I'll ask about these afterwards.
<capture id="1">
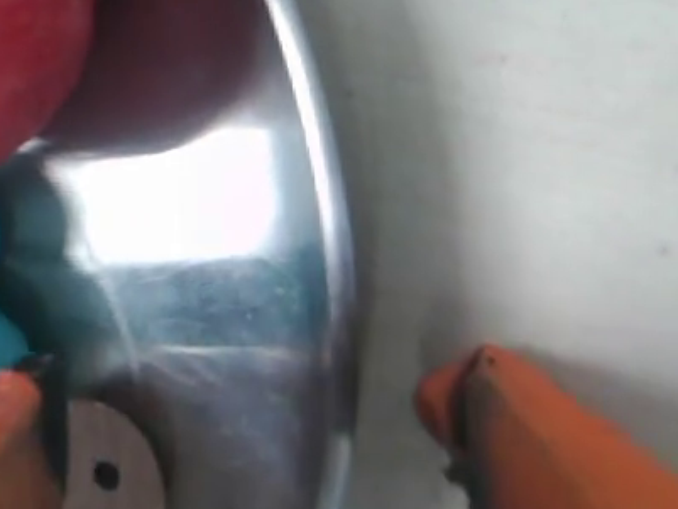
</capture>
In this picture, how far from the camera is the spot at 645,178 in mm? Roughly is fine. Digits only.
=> 108
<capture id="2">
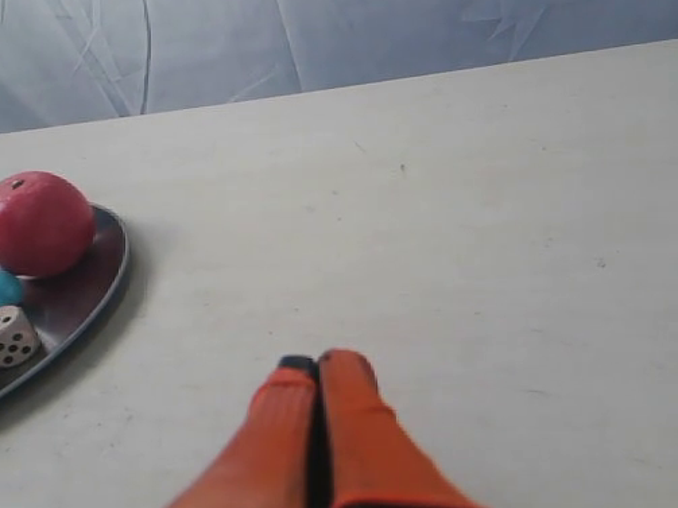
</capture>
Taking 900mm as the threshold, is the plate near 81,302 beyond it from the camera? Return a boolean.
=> false
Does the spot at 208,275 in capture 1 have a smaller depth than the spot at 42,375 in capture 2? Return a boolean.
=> true
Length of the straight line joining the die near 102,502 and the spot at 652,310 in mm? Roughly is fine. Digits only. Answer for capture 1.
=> 84
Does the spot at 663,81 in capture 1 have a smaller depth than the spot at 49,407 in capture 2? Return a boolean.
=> true
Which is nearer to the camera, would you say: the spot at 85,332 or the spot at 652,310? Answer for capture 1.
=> spot at 652,310
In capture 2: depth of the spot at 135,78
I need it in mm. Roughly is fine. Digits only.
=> 867
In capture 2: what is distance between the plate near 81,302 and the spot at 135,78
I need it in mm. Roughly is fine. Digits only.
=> 489
